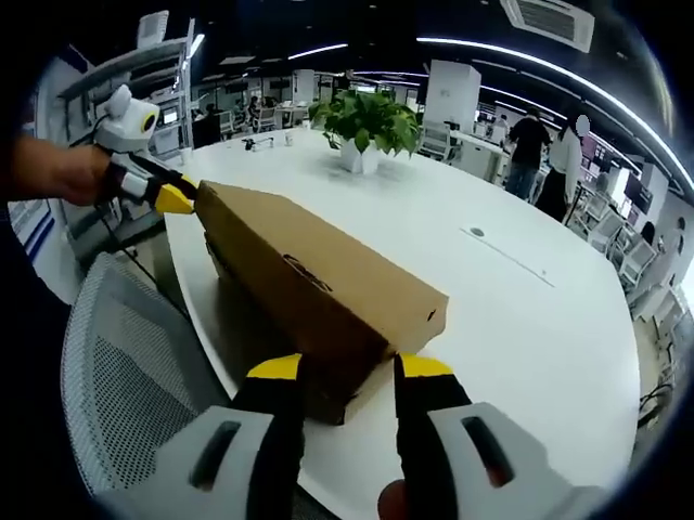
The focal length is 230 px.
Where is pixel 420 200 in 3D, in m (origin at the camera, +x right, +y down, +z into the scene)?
(0.211, -0.161, 0.629)

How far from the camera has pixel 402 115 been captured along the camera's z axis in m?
0.631

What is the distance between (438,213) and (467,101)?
5.529m

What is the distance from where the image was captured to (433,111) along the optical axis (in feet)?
14.564

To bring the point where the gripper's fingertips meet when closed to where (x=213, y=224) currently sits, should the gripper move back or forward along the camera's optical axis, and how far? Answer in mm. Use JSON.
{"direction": "forward", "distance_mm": 50}

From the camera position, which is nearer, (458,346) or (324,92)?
(458,346)

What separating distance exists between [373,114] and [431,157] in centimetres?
298.8

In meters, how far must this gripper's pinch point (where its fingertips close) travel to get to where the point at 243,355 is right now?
0.194

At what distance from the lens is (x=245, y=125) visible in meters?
4.994

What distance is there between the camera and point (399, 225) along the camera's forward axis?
50.4cm

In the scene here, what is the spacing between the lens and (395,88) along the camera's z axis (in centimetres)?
514.0

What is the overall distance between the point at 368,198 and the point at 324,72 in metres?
7.235

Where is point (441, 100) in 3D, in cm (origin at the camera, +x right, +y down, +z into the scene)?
(226.0, -375.4, 421.3)

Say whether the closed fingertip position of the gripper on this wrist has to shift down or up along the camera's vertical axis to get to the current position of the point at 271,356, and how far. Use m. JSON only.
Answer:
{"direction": "down", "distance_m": 0.068}

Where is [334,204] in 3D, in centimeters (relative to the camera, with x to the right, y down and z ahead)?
(-3.4, -13.2, 56.7)

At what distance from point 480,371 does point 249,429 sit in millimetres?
299

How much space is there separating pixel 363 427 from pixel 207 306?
0.891 feet

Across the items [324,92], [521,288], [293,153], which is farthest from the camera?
[324,92]

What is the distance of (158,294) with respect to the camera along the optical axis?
244 millimetres

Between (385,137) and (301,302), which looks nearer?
(301,302)

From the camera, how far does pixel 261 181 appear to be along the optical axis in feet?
2.231

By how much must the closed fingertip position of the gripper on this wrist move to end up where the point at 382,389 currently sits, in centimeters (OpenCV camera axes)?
(2.8, 9.6, 9.8)

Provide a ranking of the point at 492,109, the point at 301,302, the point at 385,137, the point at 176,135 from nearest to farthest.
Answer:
1. the point at 301,302
2. the point at 385,137
3. the point at 176,135
4. the point at 492,109

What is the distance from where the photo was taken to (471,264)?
41.4 cm

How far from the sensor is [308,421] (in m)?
0.190

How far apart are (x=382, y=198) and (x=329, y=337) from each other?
0.555 meters

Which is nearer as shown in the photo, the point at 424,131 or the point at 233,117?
the point at 424,131
